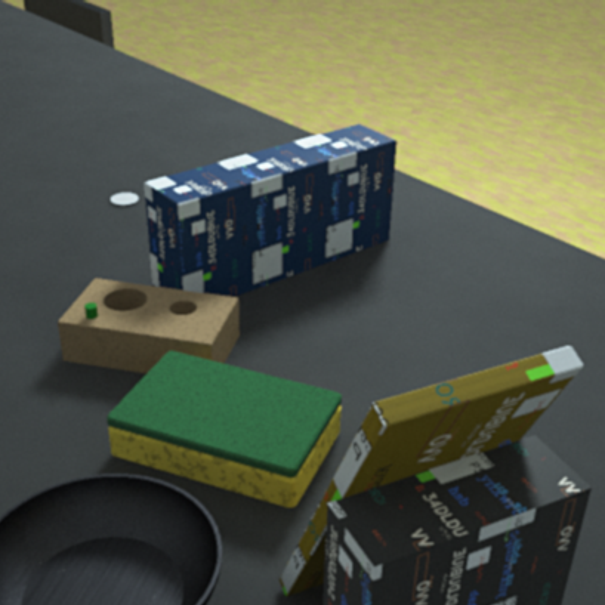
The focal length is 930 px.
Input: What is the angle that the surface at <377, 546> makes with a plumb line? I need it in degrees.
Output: 90
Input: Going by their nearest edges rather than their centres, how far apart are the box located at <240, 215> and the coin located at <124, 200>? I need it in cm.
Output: 12.1
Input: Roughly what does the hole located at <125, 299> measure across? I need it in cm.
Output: 2.6
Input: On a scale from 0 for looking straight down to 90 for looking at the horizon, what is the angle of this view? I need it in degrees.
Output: 59
